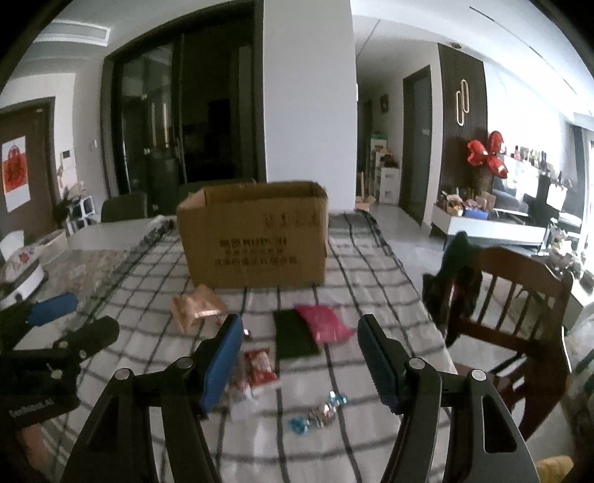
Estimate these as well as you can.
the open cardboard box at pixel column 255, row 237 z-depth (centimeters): 33
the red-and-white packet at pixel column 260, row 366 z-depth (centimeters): 22
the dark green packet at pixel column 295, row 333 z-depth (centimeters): 28
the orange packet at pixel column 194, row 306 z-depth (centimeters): 29
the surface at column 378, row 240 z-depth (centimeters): 53
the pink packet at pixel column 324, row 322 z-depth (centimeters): 28
